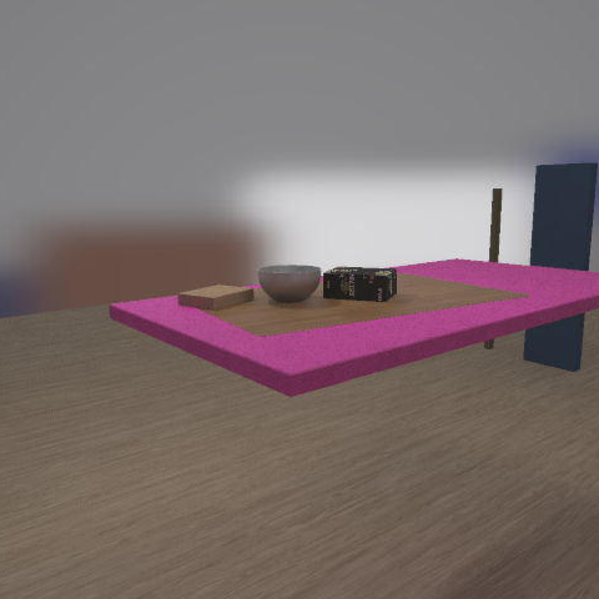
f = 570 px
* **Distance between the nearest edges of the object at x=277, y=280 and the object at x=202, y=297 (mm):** 18
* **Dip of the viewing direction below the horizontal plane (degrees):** 11
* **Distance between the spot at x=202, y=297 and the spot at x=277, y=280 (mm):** 143
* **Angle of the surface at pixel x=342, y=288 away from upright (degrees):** 0
